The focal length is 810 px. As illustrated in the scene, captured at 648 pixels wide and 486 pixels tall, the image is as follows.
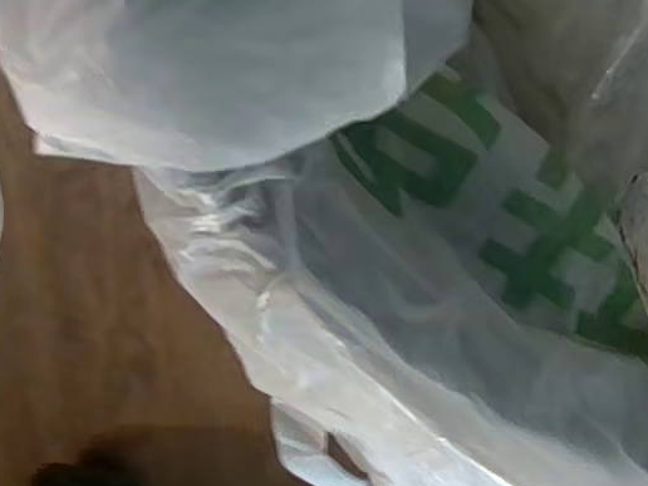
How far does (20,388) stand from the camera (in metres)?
0.52

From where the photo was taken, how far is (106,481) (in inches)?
20.28

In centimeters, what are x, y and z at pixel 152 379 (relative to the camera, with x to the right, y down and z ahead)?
(-11.0, 8.7, 50.9)

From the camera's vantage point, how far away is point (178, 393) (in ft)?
1.68

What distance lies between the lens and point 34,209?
461mm

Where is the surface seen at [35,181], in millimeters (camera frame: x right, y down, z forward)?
(-167, -36, 453)

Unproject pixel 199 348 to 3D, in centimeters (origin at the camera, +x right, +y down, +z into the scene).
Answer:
(-7.8, 6.5, 49.3)

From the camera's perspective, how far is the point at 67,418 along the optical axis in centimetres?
53.0

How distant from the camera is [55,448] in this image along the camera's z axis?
54.5 centimetres

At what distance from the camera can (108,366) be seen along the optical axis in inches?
19.95

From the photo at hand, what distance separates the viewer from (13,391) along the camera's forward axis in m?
0.53

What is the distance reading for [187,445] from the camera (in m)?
0.53
